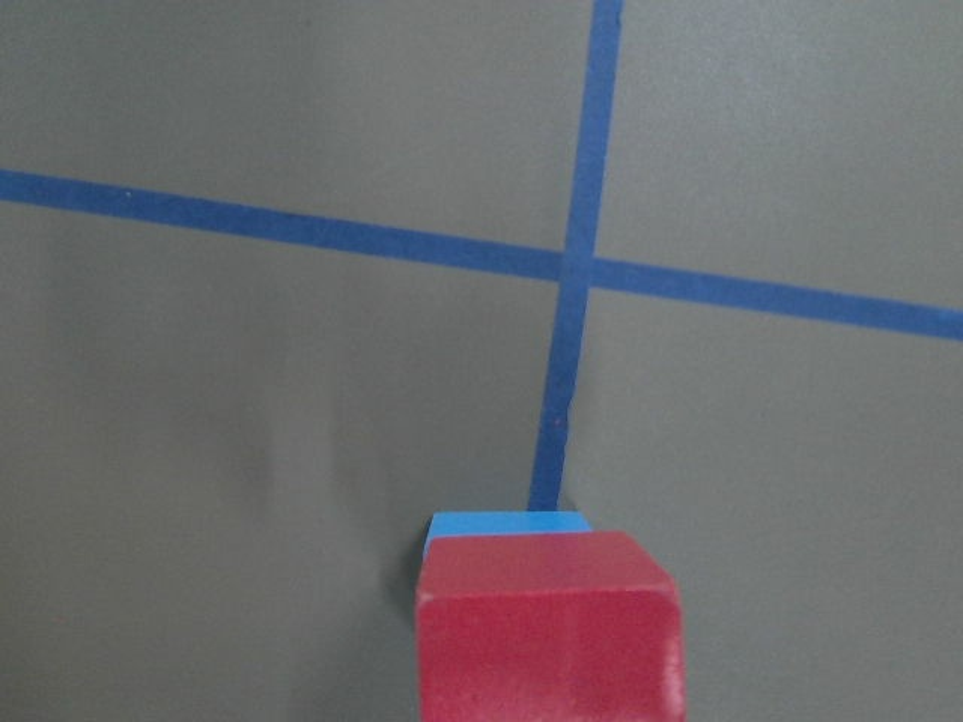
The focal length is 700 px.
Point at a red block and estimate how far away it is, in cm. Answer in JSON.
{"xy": [546, 627], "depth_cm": 13.9}
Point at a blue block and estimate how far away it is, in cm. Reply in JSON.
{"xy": [446, 522], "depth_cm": 22.0}
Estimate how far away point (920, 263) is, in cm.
23.3
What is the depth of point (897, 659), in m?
0.23
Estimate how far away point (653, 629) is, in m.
0.14
